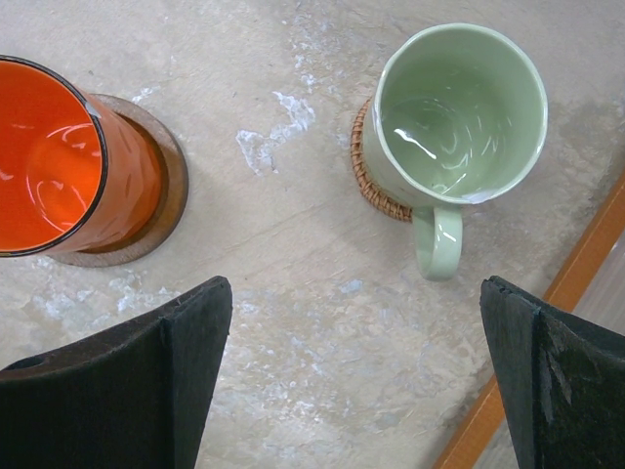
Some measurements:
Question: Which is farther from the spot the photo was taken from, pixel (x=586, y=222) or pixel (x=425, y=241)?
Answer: I'd go with pixel (x=586, y=222).

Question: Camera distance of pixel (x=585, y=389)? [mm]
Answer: Somewhere near 75 millimeters.

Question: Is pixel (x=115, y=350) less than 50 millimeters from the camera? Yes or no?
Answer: No

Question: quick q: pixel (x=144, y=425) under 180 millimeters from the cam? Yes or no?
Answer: Yes

